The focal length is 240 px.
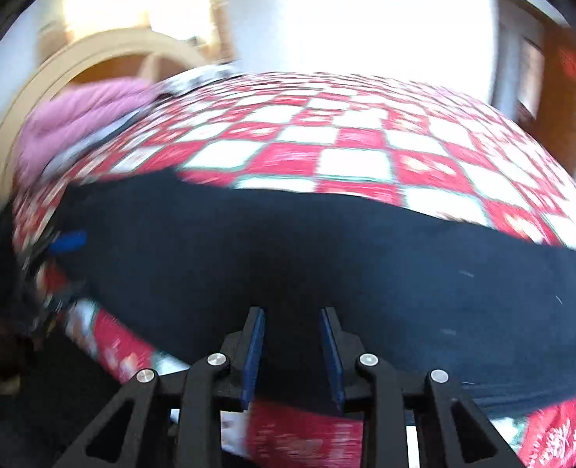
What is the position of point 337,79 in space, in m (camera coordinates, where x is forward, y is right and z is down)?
(0.868, 0.212, -0.673)

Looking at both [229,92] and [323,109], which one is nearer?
[323,109]

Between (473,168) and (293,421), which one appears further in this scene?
(473,168)

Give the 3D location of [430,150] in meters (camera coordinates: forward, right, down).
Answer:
(0.292, 0.208, -0.127)

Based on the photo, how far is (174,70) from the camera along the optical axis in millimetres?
1155

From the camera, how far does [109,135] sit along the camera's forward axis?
1.908ft

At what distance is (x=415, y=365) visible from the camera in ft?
0.34

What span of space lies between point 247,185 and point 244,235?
8.7 centimetres

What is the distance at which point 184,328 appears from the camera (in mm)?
143

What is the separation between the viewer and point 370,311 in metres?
0.13

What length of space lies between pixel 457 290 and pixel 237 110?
55.9 centimetres

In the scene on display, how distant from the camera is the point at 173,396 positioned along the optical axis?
0.06 m

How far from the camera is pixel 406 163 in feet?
0.85

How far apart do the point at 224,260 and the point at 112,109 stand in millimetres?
808

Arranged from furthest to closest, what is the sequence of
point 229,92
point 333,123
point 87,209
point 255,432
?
point 229,92 → point 333,123 → point 87,209 → point 255,432

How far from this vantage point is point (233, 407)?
0.189ft

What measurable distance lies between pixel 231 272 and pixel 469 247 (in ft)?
0.60

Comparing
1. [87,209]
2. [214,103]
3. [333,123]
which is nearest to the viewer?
[87,209]

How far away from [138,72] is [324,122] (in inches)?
49.05

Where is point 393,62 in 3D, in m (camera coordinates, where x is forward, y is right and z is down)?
(1.635, 0.954, -1.605)

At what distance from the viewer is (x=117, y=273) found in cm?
17.5

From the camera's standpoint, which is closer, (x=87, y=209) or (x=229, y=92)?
(x=87, y=209)

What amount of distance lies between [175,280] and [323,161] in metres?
0.21
